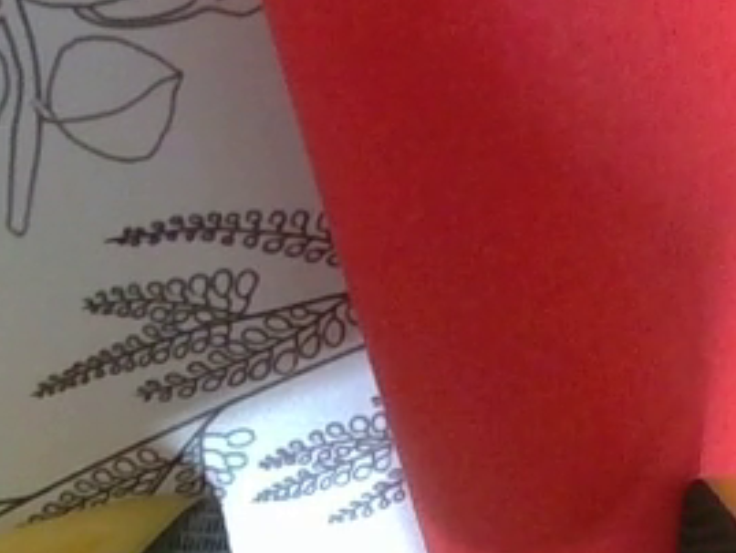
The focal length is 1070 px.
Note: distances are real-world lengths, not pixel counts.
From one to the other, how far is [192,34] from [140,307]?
0.86 inches

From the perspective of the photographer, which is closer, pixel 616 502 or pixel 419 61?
pixel 419 61

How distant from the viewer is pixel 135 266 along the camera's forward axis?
8.1 centimetres

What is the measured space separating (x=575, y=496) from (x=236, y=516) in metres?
0.029

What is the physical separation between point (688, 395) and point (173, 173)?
0.047m

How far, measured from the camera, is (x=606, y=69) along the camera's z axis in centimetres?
7.2

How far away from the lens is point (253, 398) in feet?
0.297

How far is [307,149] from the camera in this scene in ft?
0.259

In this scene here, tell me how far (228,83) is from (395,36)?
0.62 inches

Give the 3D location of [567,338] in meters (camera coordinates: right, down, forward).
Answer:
(0.015, 0.005, 0.083)

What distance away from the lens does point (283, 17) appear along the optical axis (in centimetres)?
6.9

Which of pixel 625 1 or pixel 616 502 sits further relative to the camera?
pixel 616 502

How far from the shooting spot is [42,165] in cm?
7.5

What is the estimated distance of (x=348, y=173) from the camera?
0.242 ft

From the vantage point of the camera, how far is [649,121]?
0.075 metres

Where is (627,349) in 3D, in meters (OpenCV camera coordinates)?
(0.021, 0.006, 0.086)

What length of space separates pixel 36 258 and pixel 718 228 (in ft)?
0.171

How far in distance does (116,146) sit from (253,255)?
0.046 feet

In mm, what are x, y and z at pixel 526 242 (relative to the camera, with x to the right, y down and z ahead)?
(11, -3, 76)

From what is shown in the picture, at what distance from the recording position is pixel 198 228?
0.081 m
